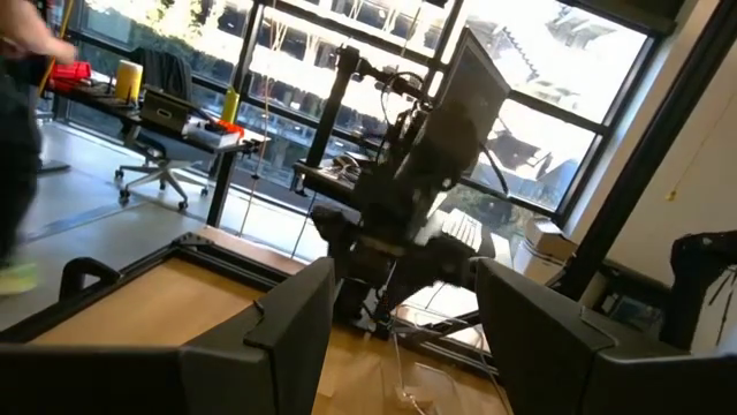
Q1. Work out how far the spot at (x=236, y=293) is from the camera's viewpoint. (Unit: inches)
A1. 28.1 inches.

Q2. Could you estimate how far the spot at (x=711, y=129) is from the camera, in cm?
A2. 254.8 centimeters.

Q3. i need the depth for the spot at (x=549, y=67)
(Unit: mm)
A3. 3185 millimeters.

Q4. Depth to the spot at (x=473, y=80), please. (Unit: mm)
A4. 1059 millimeters.

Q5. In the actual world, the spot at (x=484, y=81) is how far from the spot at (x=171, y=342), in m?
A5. 1.045 meters.

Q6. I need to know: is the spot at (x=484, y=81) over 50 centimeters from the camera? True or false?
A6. True.

